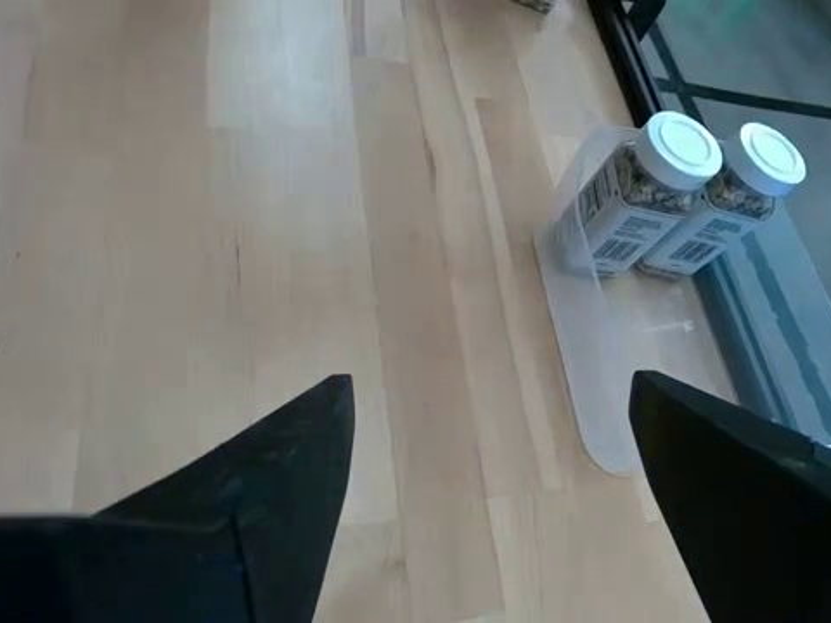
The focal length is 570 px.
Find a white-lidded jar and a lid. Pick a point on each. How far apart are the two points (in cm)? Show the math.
White-lidded jar: pixel (760, 173), depth ≈ 30.7 cm
Lid: pixel (676, 147), depth ≈ 28.6 cm
Difference across the image ≈ 5.6 cm
Depth difference = 30.7 − 28.6 = 2.1 cm
Straight-line distance = √(difference across the image² + depth difference²) = √(5.6² + 2.1²) = 6.0 cm
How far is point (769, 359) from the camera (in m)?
0.362
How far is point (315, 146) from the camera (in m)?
0.357
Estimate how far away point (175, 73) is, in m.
0.349
